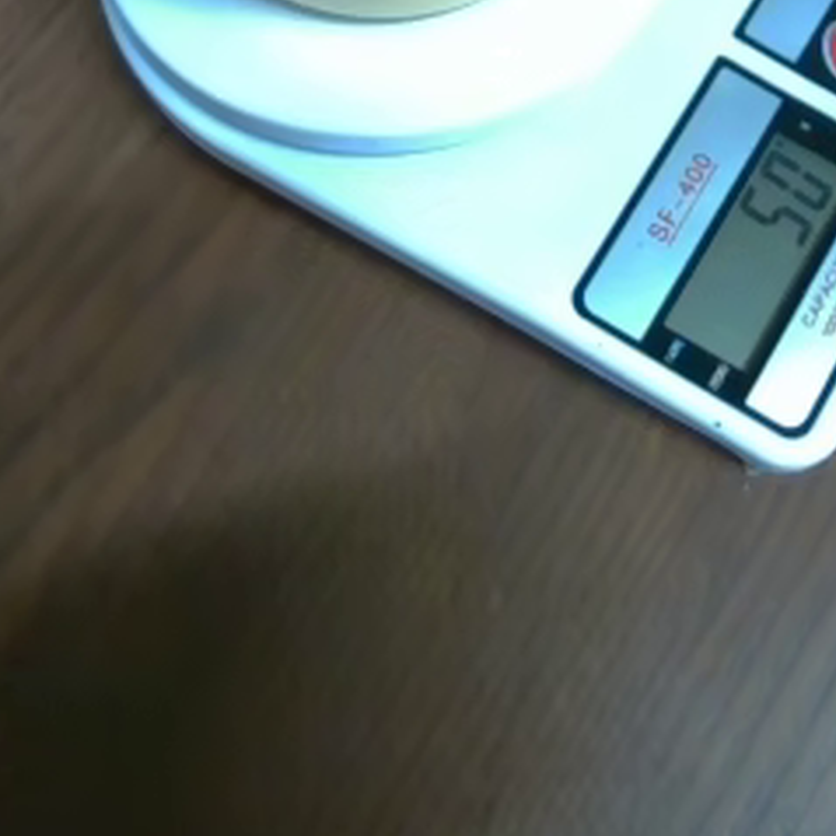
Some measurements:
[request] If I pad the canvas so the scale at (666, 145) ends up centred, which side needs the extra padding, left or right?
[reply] right
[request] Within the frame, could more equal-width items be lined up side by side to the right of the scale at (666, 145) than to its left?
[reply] no
